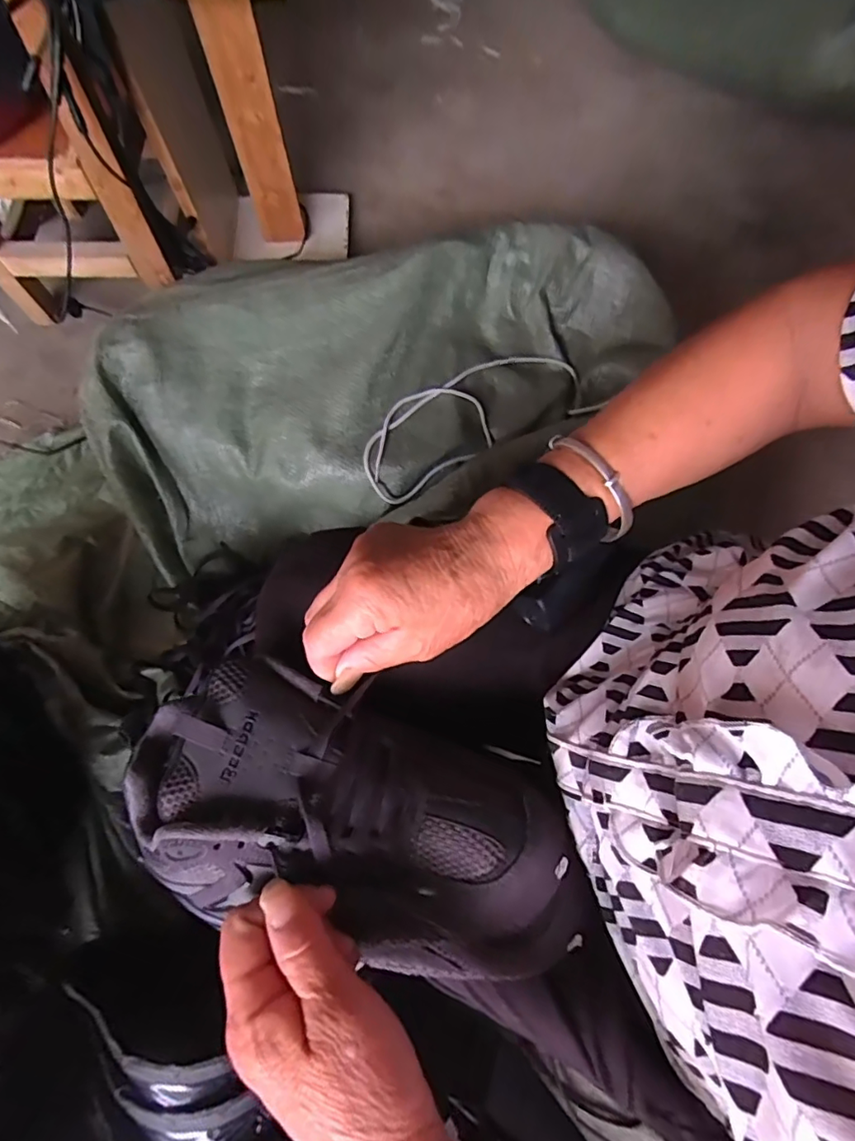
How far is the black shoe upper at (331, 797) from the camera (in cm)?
28.5
